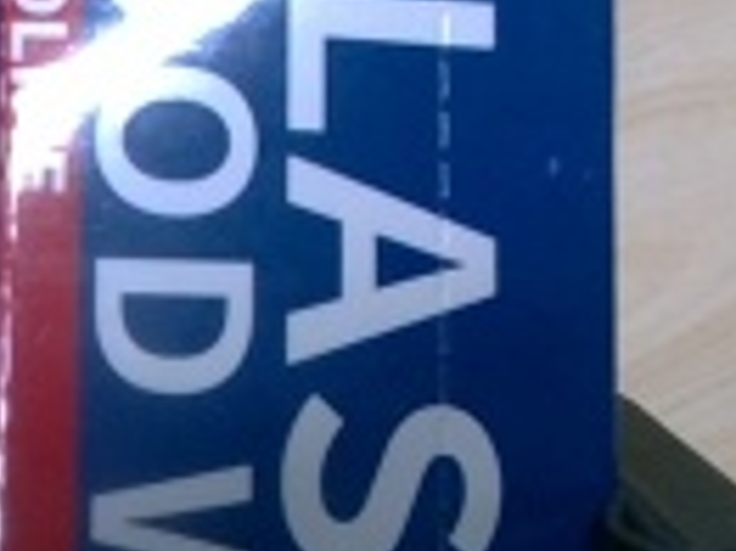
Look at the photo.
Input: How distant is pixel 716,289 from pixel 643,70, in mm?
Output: 47 millimetres
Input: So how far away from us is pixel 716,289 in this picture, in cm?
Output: 26.7 centimetres
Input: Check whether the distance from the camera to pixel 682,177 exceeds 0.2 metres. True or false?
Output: true
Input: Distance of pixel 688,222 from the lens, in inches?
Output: 10.5 inches
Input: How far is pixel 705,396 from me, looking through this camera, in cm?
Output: 26.3 centimetres
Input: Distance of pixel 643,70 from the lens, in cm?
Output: 27.0 centimetres
